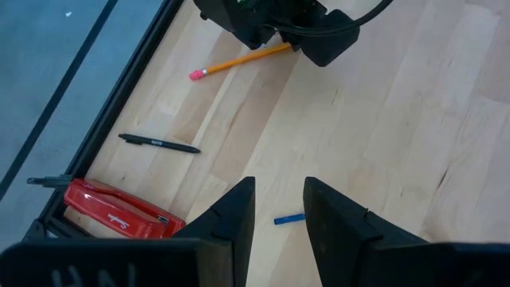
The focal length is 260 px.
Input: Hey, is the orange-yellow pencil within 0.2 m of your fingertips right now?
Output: no
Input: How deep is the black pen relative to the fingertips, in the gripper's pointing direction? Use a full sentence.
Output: Along the gripper's pointing direction, the black pen lies ahead of the fingertips by 0.297 m.
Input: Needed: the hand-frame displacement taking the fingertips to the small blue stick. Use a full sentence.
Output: The hand-frame displacement from the fingertips to the small blue stick is 0.042 m right, 0.152 m down and 0.194 m forward.
